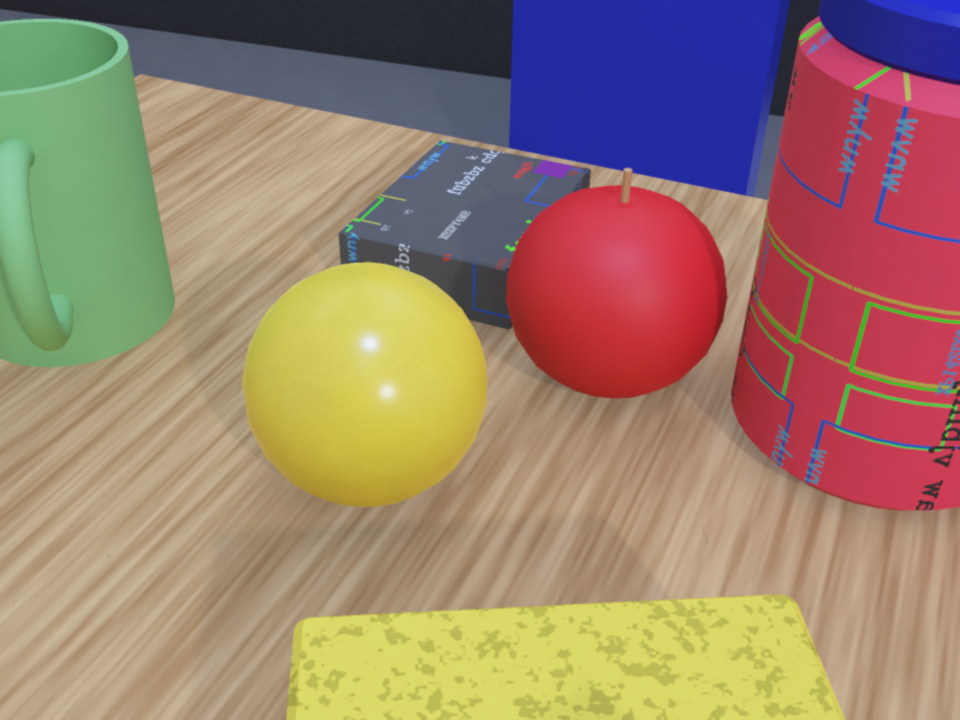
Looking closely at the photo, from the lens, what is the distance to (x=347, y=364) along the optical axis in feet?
0.841

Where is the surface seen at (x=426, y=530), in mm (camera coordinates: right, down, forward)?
(-15, 47, 291)

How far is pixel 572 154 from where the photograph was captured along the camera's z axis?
78.95 inches

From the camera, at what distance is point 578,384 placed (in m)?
0.321

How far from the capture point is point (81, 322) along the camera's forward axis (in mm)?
343

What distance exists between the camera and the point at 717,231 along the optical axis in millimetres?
432

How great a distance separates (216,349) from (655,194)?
0.156 metres

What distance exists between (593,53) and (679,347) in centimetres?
166.9

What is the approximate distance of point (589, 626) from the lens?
0.700 feet

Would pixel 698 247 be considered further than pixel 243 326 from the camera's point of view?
No

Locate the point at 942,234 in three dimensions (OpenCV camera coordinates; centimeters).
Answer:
(10.8, -2.9, 24.4)

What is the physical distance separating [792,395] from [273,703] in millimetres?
159

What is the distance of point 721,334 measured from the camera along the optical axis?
371mm

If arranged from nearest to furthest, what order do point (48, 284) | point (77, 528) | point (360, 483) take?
point (360, 483)
point (77, 528)
point (48, 284)

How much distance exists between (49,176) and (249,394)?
102mm

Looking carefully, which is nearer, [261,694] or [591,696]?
[591,696]

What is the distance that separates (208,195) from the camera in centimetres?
45.2
